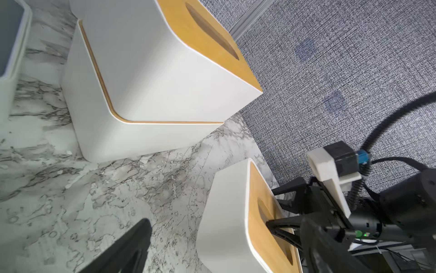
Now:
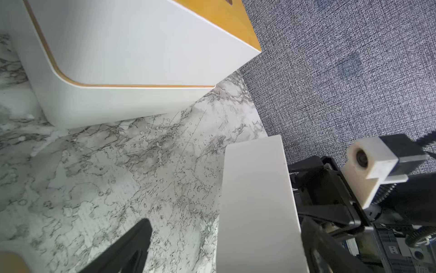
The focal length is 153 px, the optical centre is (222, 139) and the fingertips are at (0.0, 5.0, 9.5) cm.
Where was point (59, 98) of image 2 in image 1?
[104, 133]
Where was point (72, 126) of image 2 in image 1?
[102, 160]
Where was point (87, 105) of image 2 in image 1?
[122, 139]
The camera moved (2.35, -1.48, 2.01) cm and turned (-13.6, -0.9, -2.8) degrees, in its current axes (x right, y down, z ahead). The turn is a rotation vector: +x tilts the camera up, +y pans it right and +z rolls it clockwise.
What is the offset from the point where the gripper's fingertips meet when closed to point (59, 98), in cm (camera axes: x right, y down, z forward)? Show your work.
In image 1: (104, 133)
Lens distortion: small
With the camera's turn undone = (104, 133) rotated by (13.6, 0.9, 2.8) degrees = (104, 90)
Parallax in x = 104 − 59 = 45 px
Pixels from centre = 104 − 222 = -118 px
Depth = (focal length × move right − pixels from centre × move ahead) / parallax = (153 × 2.35 − (-118) × 2.01) / 45 = (359.55 − (-237.18)) / 45 = 596.73 / 45 = 13.3 cm
Right of the camera ≈ -14.3 cm
Down from the camera ≈ -3.4 cm
From the fingertips = (right, down, depth) − fingertips = (-14.3, -3.4, 13.3) − (0.0, 5.0, 9.5) = (-14.3, -8.4, 3.8) cm
Is that point where the fingertips would close? no
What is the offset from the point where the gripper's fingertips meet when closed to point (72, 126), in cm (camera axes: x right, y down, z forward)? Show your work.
In image 1: (102, 160)
Lens distortion: small
With the camera's turn undone = (102, 160) rotated by (13.6, 0.9, 2.8) degrees = (106, 118)
Parallax in x = 106 − 72 = 34 px
Pixels from centre = 106 − 222 = -116 px
Depth = (focal length × move right − pixels from centre × move ahead) / parallax = (153 × 2.35 − (-116) × 2.01) / 34 = (359.55 − (-233.16)) / 34 = 592.71 / 34 = 17.4 cm
Right of the camera ≈ -17.2 cm
Down from the camera ≈ -1.4 cm
From the fingertips = (right, down, depth) − fingertips = (-17.2, -1.4, 17.4) − (0.0, 5.0, 9.5) = (-17.2, -6.4, 7.9) cm
Is that point where the fingertips would close? no
